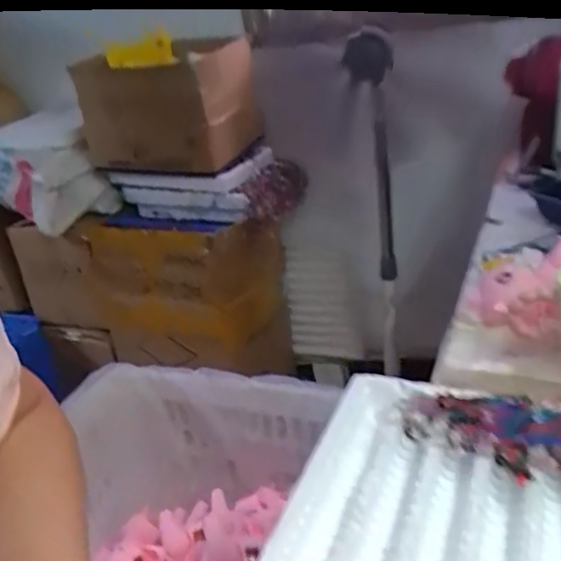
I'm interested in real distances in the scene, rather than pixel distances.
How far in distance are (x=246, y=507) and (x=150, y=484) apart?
12.79 inches

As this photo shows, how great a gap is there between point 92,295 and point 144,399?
1.631 feet

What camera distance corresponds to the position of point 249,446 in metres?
1.15

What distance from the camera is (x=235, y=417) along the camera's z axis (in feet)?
3.79

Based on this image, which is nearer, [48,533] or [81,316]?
[48,533]

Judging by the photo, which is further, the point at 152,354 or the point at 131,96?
the point at 152,354

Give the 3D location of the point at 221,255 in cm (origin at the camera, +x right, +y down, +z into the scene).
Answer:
(-13.7, -5.8, 137.2)

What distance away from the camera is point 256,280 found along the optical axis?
1486 mm

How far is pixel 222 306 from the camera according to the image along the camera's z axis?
148.7cm

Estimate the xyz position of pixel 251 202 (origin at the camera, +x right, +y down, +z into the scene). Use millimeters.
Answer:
(-70, -186, 1420)

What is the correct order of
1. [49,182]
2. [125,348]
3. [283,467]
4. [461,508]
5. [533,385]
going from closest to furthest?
[461,508] → [533,385] → [283,467] → [49,182] → [125,348]

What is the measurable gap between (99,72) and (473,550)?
3.826 ft

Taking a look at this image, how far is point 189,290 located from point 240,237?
193mm

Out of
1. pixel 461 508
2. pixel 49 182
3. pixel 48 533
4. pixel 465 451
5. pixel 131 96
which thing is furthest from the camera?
pixel 49 182

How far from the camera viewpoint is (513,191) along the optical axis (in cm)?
106.3

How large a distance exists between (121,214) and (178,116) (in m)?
0.40

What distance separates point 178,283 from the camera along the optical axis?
4.722ft

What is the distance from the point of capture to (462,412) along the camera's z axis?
43.5 cm

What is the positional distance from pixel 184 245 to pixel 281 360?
0.46m

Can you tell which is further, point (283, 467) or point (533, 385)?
point (283, 467)

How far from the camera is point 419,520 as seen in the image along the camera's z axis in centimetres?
36.5

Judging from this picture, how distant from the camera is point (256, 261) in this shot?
143.9cm

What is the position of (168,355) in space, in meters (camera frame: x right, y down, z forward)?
(-0.289, 0.194, 1.529)
